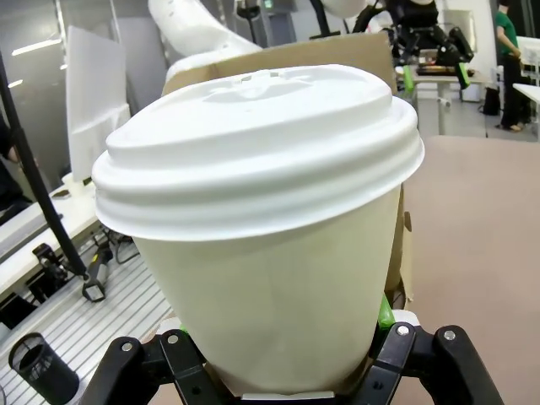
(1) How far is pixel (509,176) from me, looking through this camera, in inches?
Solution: 16.0
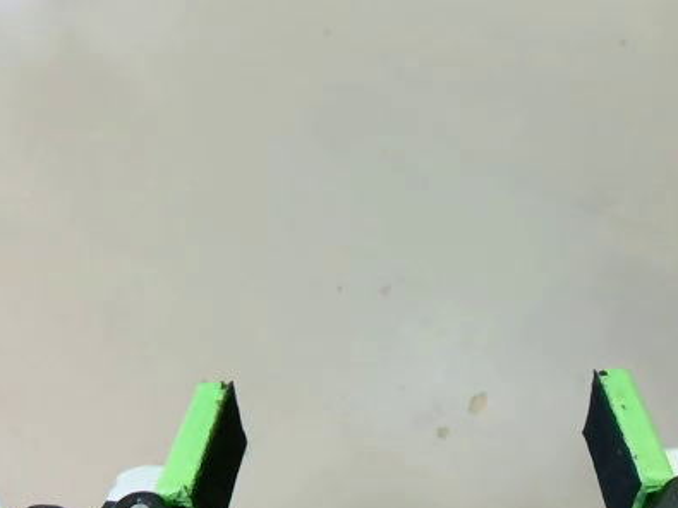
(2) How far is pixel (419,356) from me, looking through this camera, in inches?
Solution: 12.4
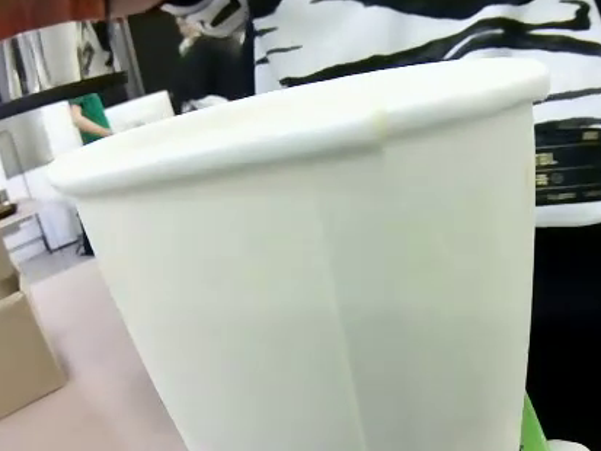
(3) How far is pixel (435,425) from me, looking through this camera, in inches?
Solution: 2.9
